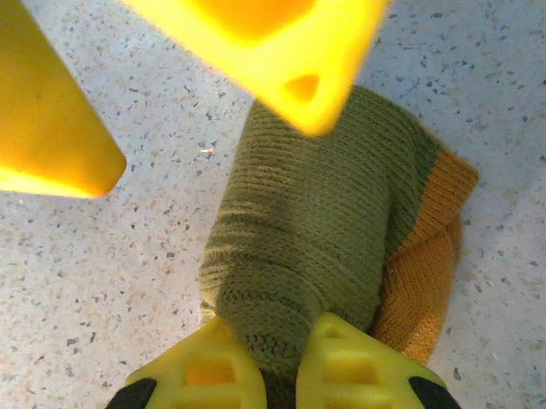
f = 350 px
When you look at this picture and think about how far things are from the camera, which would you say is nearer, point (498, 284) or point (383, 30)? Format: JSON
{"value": "point (498, 284)"}
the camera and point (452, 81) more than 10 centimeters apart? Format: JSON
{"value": true}
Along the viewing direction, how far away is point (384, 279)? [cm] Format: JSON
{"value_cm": 11.0}
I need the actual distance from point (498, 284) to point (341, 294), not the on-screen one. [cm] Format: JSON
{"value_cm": 5.6}
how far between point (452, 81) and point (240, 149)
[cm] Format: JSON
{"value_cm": 9.4}
